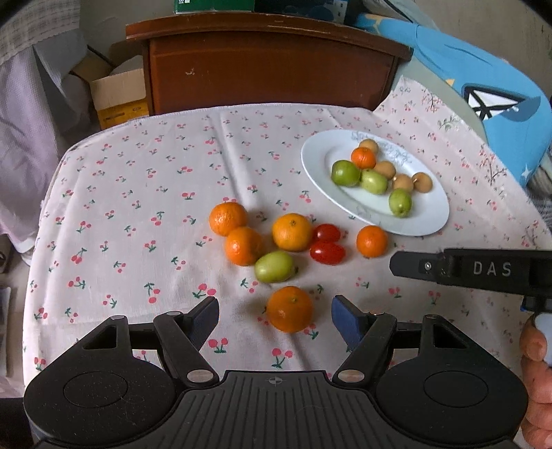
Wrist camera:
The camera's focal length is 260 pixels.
Given the brown wooden cabinet and the cherry-print cloth, return the one closer to the camera. Answer in a sentence. Answer: Comparing the brown wooden cabinet and the cherry-print cloth, the smaller distance from the camera belongs to the cherry-print cloth.
How wide must the gripper open to fit around the single green fruit? Tell me briefly. Answer: The single green fruit has a width of 3.1 cm.
What is the Euclidean distance between the brown wooden cabinet at [262, 66] and the single green fruit at [275, 266]? Answer in a sentence. Answer: The distance of the brown wooden cabinet from the single green fruit is about 32.8 cm.
Camera-to-single green fruit range? Answer in a sentence. Answer: In this image, the depth of the single green fruit is roughly 18.7 cm.
